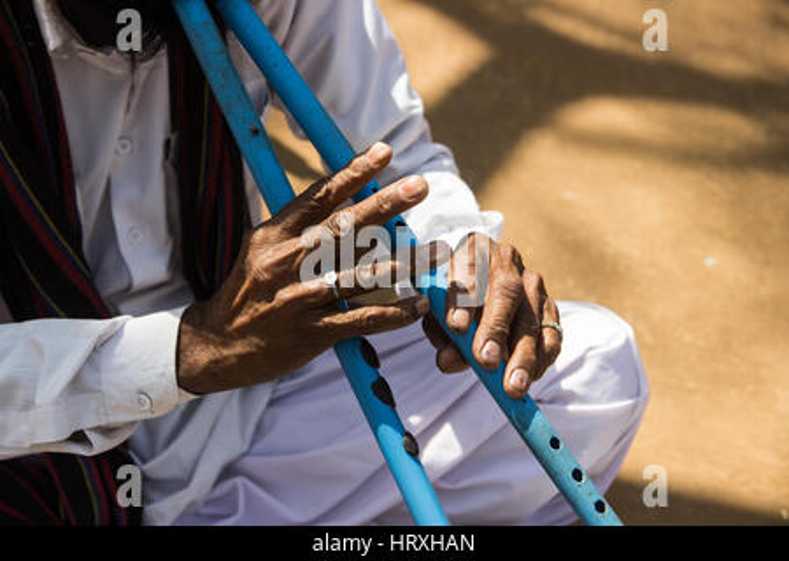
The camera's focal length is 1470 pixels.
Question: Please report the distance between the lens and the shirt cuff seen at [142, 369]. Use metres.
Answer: 1.116 m

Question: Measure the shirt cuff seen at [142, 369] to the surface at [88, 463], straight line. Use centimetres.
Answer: 12.3 cm

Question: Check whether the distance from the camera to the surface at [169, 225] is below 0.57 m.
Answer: No

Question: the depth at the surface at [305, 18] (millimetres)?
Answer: 1258 mm

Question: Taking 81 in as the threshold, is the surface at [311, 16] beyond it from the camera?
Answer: No

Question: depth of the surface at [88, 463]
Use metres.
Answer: 1.189 m

